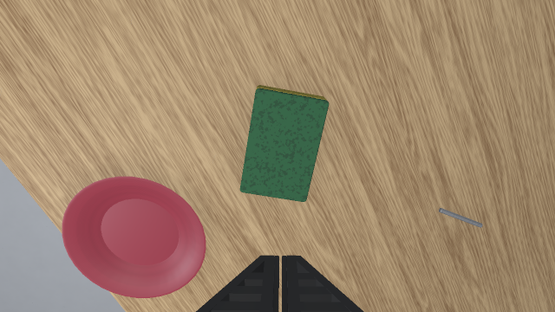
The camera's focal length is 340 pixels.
From the spot at pixel (96,295), how far is the plate at (133,237) (mm)?
Answer: About 1184mm.
Depth to the plate at (133,237), please. [mm]
Answer: Roughly 405mm from the viewpoint.
the spot at pixel (119,119) vs the spot at pixel (123,306), which is further away
Answer: The more distant is the spot at pixel (123,306).
How far is the spot at pixel (498,165) from me, looking through this camera (mm)?
Answer: Its depth is about 385mm.
The sponge at (283,143) is less than 200mm from camera, true? Reply YES or NO.
Answer: NO
